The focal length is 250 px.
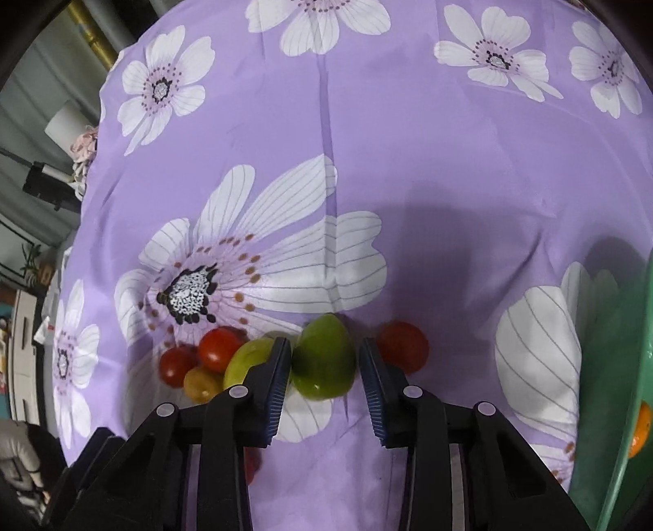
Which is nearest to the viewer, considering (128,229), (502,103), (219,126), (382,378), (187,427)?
(187,427)

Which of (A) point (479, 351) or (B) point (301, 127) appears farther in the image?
(B) point (301, 127)

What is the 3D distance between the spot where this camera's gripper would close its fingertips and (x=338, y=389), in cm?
2.3

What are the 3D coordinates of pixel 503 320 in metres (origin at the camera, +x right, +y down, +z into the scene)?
(0.089, 0.020, 0.103)

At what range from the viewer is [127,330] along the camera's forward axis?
0.483 ft

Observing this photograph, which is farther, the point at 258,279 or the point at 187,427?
the point at 258,279

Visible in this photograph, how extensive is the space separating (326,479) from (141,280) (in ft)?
0.616

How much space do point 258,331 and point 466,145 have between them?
205mm

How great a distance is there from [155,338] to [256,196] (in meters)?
0.134

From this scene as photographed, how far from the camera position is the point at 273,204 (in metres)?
0.176

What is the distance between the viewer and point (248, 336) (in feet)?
0.493

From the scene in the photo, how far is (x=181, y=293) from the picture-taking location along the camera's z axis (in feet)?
0.463

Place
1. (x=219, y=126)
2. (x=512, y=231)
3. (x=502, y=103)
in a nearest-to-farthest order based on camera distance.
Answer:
(x=512, y=231) < (x=502, y=103) < (x=219, y=126)

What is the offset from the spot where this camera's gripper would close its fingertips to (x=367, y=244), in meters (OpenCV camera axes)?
(0.021, -0.055, 0.000)

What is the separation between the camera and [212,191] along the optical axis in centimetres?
20.5

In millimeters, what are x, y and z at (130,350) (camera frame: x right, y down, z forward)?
(-143, 51, 138)

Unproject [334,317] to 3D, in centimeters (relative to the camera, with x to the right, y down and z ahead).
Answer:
(0.4, 1.9, 12.6)

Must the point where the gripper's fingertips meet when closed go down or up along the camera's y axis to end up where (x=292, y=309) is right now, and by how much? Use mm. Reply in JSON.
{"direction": "up", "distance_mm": 21}

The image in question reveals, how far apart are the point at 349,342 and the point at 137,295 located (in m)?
0.152

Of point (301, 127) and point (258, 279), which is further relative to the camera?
point (301, 127)

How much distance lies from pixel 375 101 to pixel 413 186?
0.128 m

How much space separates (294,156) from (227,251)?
10.1 centimetres

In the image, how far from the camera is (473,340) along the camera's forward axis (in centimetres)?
11.2

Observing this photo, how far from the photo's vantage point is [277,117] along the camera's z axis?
0.735 feet

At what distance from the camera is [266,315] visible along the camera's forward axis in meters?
0.139

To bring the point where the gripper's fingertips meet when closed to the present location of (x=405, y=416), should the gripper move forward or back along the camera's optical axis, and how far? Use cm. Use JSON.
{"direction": "back", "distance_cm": 5.9}

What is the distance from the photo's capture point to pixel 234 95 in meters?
0.272
